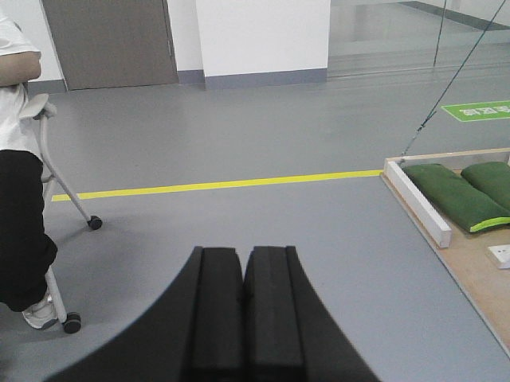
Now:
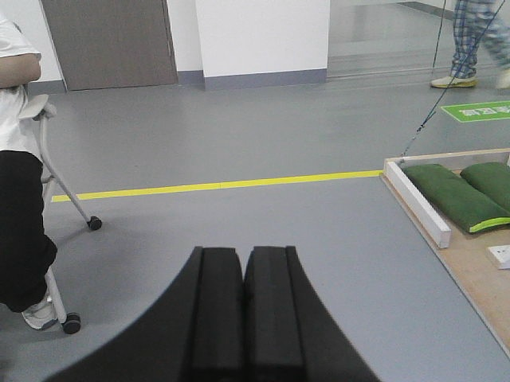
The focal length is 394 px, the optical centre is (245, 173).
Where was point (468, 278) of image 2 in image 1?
[469, 277]
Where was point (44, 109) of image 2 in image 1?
[44, 108]
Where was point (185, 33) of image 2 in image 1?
[185, 32]
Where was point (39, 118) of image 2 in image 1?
[39, 117]
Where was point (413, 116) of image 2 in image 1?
[413, 116]
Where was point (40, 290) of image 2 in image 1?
[40, 290]
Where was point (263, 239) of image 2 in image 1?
[263, 239]
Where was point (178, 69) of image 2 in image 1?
[179, 69]
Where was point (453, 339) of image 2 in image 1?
[454, 339]
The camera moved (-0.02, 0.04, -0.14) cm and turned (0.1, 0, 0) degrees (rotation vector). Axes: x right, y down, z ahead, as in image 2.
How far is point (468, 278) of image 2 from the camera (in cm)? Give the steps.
Match in image 1: (469, 277)
Lens distortion: small
Without the rotation = (469, 277) rotated by (-0.1, 0, 0) degrees = (469, 278)
Parallax in x = 469 - 468 = 1 px, too small to triangulate
Depth ~ 126.2 cm
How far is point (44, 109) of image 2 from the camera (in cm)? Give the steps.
Match in image 1: (44, 108)
Lens distortion: small
Without the rotation = (44, 108) rotated by (-0.1, 0, 0) degrees = (44, 109)
Parallax in x = 44 - 44 = 0 px, too small to triangulate
Depth ~ 124.9 cm
